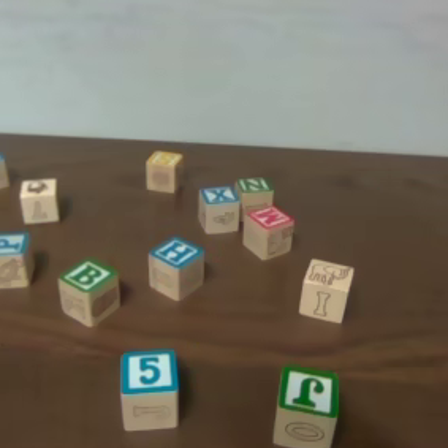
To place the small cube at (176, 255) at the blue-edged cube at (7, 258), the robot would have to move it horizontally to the left in the image.
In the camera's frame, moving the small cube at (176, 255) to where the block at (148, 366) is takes 1.2 cm left, 5.4 cm down and 8.8 cm back.
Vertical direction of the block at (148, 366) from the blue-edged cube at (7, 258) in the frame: down
